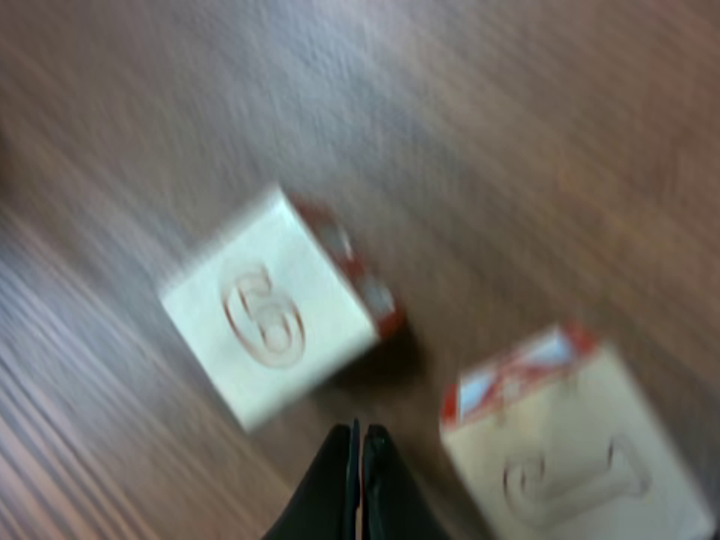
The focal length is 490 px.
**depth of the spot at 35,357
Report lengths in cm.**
~13.1 cm

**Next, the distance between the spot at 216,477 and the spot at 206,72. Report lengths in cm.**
~10.0 cm

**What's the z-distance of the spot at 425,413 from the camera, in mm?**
~109 mm

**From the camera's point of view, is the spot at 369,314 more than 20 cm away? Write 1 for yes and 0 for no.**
0

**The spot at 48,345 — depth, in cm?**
~13.0 cm

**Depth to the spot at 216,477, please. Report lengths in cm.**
~12.0 cm

